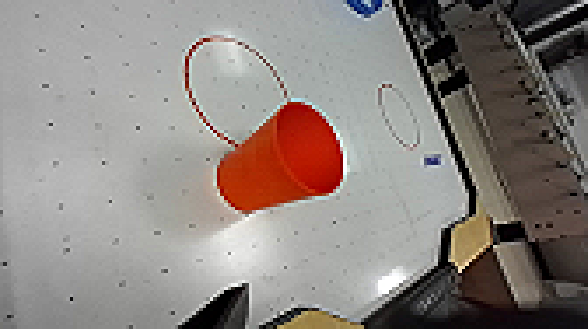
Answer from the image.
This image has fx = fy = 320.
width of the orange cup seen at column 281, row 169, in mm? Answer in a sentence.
The real width of the orange cup seen at column 281, row 169 is roughly 52 millimetres.
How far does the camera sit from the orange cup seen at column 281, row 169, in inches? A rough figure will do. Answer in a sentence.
The range from the camera to the orange cup seen at column 281, row 169 is 8 inches.
